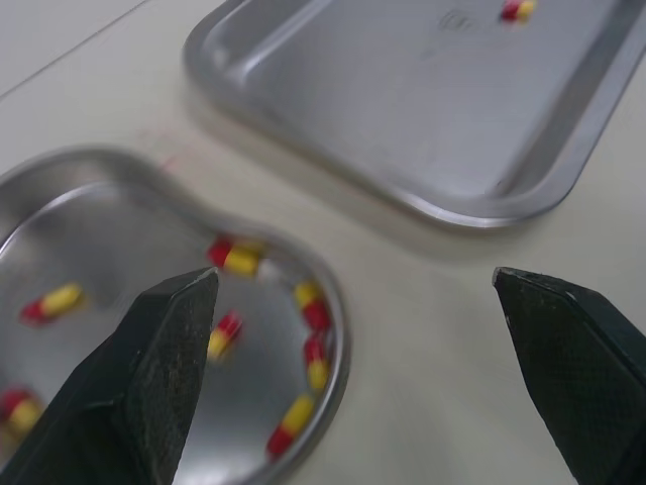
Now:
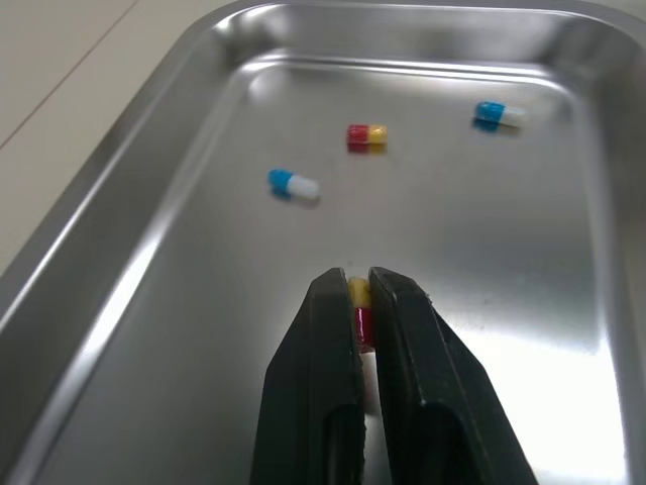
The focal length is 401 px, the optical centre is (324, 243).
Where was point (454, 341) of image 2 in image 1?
on the gripper
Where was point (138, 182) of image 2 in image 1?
out of view
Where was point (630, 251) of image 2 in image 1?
[603, 35]
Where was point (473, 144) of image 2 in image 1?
out of view
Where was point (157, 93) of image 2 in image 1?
out of view
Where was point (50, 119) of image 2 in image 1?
out of view
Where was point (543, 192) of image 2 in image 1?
[575, 16]
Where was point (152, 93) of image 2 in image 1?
out of view
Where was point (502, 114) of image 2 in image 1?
out of view
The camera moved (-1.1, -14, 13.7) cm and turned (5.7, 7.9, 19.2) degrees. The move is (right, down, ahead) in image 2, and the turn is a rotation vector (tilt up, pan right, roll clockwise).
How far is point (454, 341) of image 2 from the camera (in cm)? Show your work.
Match in image 1: it moves with the camera, so can't triangulate
Estimated depth: about 7.0 cm
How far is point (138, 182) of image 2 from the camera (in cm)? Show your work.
Match in image 1: out of view, so can't triangulate
Estimated depth: about 16.0 cm
